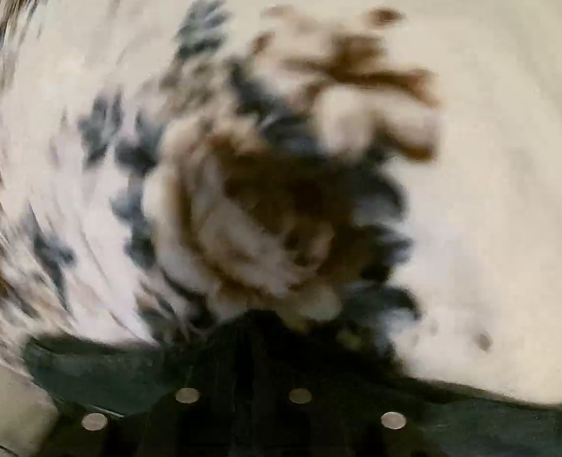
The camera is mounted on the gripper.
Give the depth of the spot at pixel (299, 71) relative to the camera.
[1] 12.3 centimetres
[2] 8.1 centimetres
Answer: 2
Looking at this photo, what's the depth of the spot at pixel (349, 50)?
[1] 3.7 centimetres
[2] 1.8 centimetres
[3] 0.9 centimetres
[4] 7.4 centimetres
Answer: 4
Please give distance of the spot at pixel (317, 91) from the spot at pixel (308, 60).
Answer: 1.0 centimetres
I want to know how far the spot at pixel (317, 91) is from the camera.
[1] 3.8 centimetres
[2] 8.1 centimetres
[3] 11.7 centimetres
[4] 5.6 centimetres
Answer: 2
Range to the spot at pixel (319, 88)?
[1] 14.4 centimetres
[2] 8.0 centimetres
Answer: 2
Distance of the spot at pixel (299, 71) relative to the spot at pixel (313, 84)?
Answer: 0.6 centimetres
